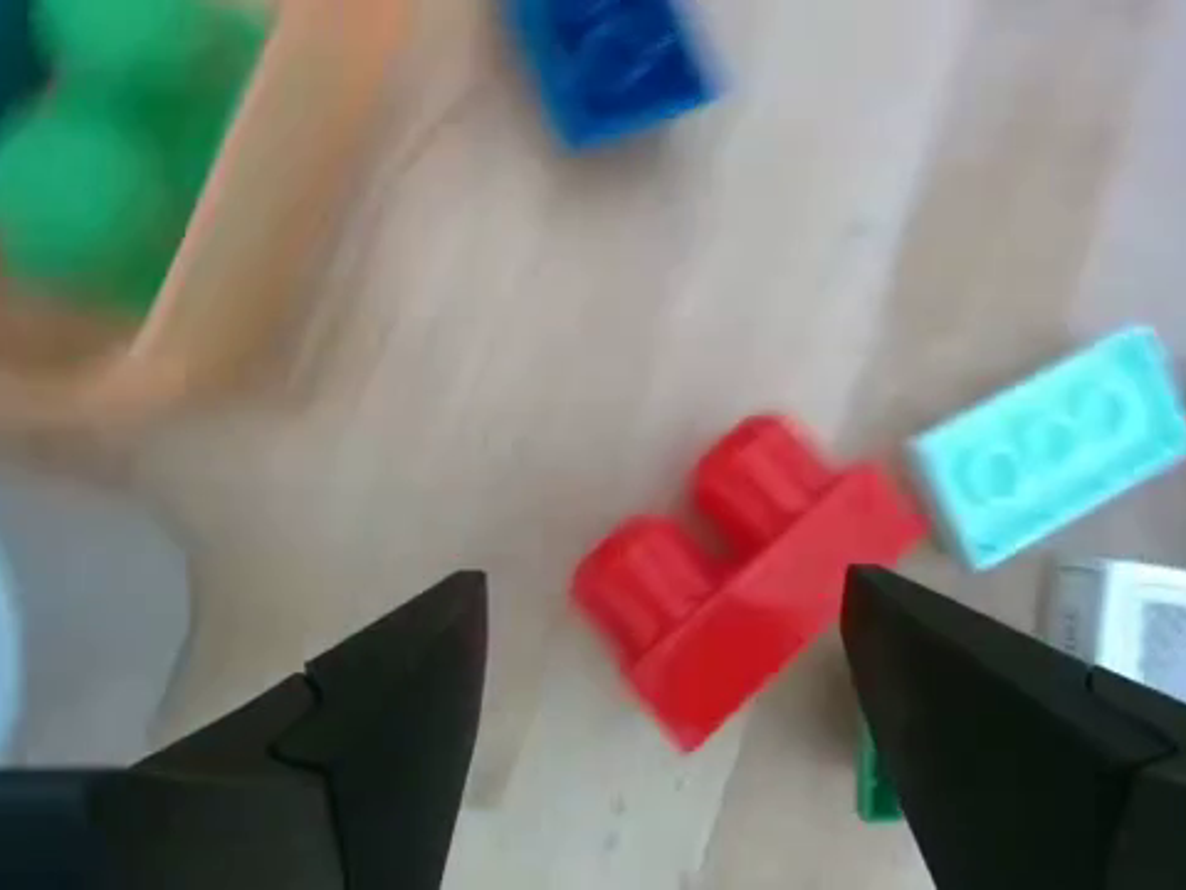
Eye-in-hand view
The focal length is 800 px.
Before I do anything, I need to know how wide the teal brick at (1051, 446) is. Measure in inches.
1.4 in
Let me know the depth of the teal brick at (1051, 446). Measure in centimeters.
17.6 cm
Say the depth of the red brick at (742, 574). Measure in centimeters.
14.2 cm
